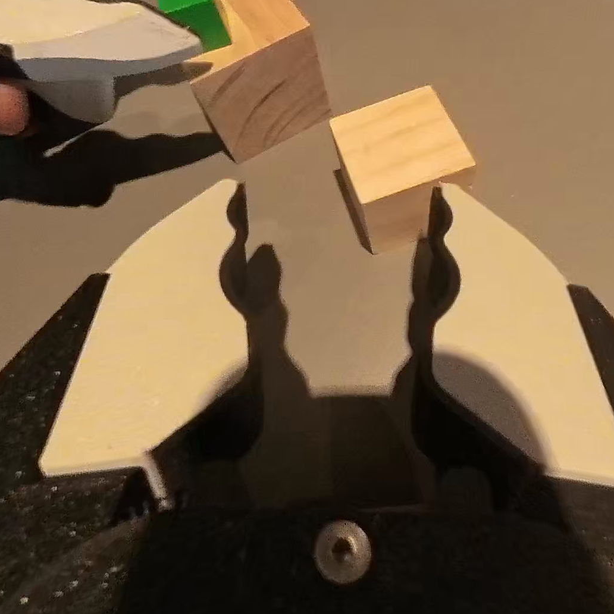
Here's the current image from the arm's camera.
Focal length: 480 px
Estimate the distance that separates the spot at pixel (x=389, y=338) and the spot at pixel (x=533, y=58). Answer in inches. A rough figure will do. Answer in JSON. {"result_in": 6}
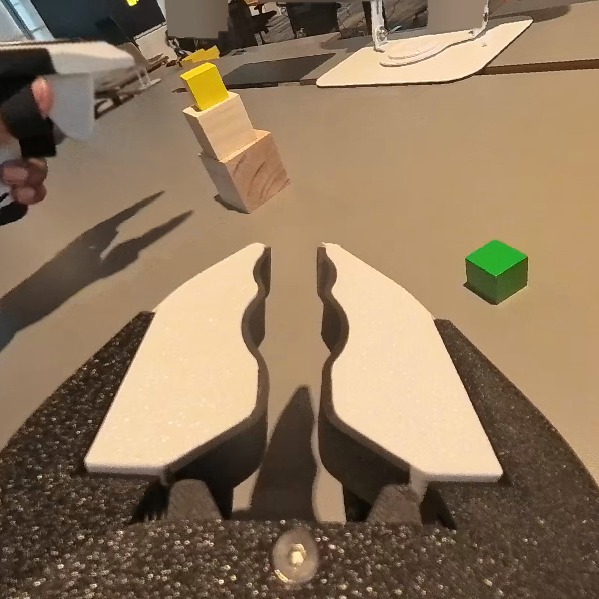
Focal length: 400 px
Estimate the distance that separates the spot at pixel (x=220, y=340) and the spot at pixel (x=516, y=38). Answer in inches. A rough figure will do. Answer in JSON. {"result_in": 20}
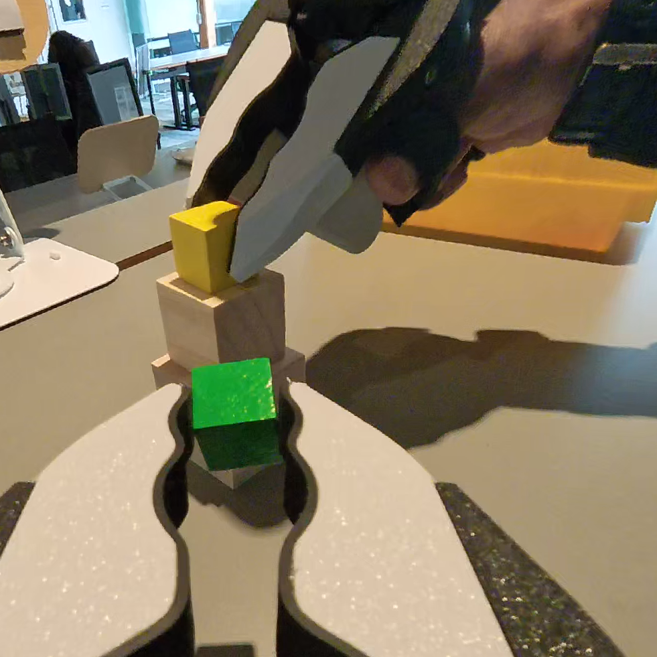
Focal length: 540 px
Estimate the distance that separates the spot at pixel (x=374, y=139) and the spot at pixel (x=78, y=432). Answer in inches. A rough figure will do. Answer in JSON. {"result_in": 8}
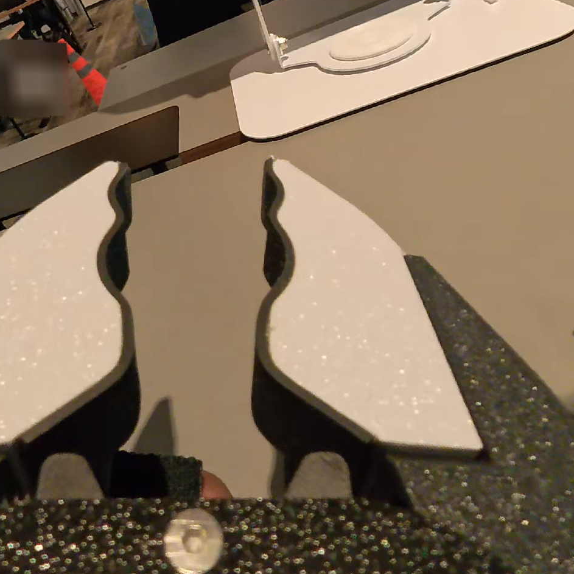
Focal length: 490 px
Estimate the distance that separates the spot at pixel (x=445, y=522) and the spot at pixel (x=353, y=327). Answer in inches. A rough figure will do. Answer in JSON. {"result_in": 1}
